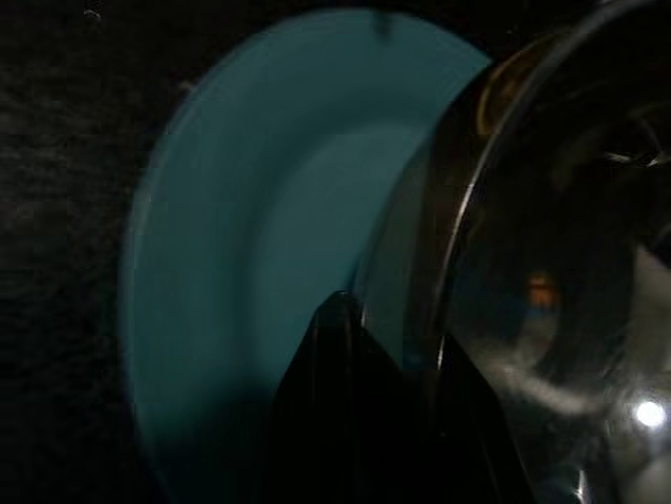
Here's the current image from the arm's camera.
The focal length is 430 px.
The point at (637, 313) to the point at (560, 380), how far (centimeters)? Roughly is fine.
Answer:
4 cm
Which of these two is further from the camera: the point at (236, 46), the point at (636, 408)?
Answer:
the point at (636, 408)
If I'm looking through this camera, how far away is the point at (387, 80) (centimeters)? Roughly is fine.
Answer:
15 cm
